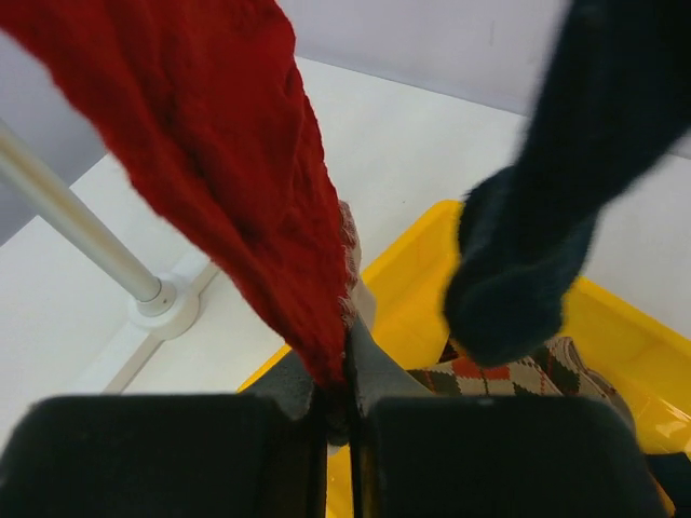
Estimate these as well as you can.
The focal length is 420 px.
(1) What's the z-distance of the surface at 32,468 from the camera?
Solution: 0.031 m or so.
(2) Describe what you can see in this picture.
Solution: Your dark gripper is holding a piece of red fabric above a yellow bin with patterned cloth inside, while a blurry dark blue fabric item hangs at the right and a white pole stands at the left.
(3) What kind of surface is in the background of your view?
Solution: It is a plain white surface.
